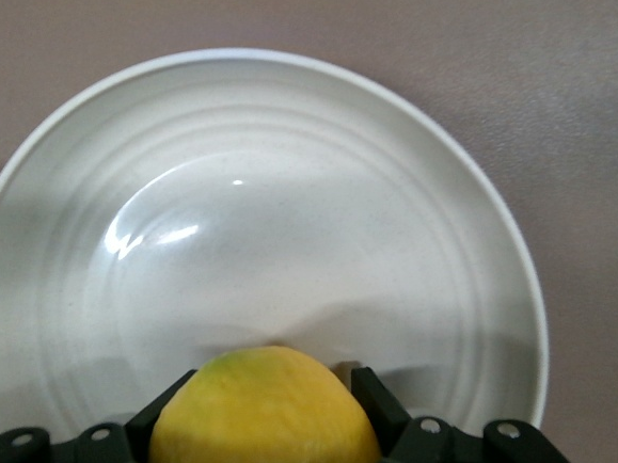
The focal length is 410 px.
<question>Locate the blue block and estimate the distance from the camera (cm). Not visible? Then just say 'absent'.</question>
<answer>absent</answer>
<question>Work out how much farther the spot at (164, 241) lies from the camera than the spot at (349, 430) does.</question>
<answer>Roughly 5.6 cm.</answer>
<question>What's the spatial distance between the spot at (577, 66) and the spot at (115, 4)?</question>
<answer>Roughly 17.3 cm.</answer>
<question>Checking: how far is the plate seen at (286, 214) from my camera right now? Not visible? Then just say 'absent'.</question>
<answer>Roughly 15.6 cm.</answer>
